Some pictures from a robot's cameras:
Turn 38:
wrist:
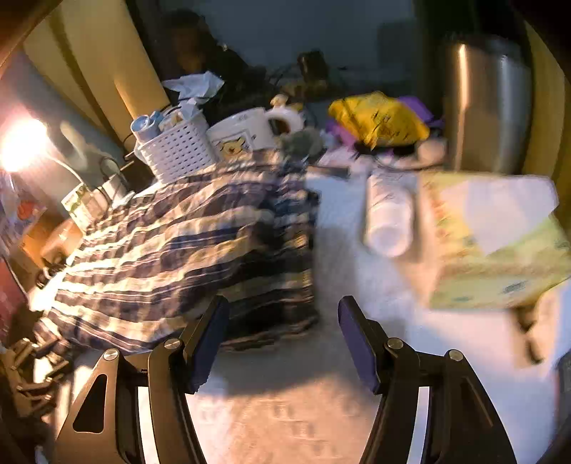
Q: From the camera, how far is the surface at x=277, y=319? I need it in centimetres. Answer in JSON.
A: {"estimate_cm": 12.9}
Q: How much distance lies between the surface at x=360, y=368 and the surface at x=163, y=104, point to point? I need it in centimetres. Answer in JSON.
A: {"estimate_cm": 43.9}
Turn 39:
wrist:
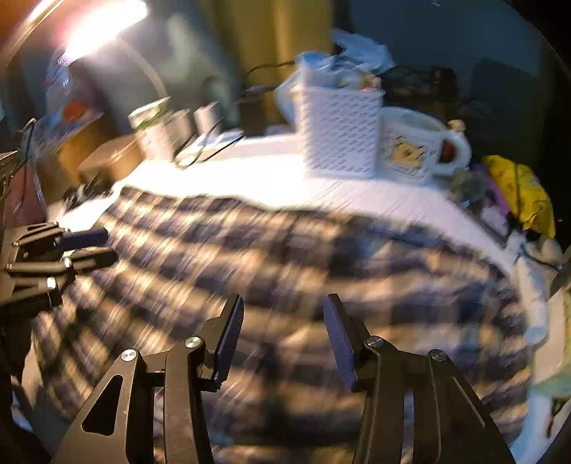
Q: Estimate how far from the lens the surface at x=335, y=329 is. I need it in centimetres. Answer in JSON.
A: {"estimate_cm": 9.5}
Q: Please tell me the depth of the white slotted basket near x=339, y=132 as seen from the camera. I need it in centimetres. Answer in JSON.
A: {"estimate_cm": 22.6}
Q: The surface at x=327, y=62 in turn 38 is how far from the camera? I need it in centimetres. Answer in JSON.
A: {"estimate_cm": 37.9}
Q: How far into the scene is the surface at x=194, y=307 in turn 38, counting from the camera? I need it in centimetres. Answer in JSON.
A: {"estimate_cm": 12.1}
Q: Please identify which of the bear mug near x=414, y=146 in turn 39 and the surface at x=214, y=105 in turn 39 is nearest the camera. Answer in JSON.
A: {"estimate": "bear mug near x=414, y=146 in turn 39"}
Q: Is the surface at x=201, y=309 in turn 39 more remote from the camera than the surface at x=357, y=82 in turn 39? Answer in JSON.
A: {"estimate": false}
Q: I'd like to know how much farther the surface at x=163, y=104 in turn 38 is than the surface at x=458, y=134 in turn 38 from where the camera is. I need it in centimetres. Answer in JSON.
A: {"estimate_cm": 16.6}
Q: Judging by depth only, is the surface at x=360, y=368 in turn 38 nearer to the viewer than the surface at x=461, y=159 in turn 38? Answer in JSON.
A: {"estimate": true}
